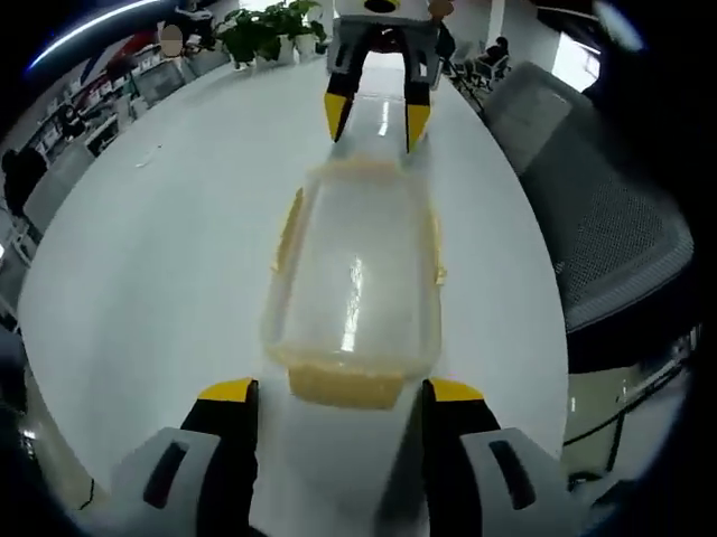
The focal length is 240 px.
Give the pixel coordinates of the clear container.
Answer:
(353, 280)

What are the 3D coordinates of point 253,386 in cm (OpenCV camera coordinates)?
(-4.5, 5.4, 9.4)

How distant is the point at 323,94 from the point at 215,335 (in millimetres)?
425

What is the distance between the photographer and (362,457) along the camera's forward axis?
105 millimetres

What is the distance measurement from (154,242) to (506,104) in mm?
582

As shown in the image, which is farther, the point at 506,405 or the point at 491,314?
the point at 491,314

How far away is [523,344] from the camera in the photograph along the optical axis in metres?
0.134

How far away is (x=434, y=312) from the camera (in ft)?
0.488

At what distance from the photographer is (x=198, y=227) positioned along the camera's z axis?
190 mm

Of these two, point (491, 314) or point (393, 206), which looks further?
point (393, 206)

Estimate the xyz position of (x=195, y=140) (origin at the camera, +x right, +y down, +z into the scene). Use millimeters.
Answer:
(-263, -220, 290)

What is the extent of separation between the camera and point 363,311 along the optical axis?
0.150m

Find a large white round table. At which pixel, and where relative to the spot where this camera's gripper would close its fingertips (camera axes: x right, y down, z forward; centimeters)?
(157,257), offset (-18.7, -6.3, 5.0)

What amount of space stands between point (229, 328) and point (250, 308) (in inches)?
0.84

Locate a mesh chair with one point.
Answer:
[605, 213]

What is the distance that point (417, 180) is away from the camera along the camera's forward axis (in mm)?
213

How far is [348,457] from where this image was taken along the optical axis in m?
0.105

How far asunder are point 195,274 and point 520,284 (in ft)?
0.870

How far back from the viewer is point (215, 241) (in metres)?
0.181

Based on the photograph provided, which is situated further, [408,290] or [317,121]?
[317,121]
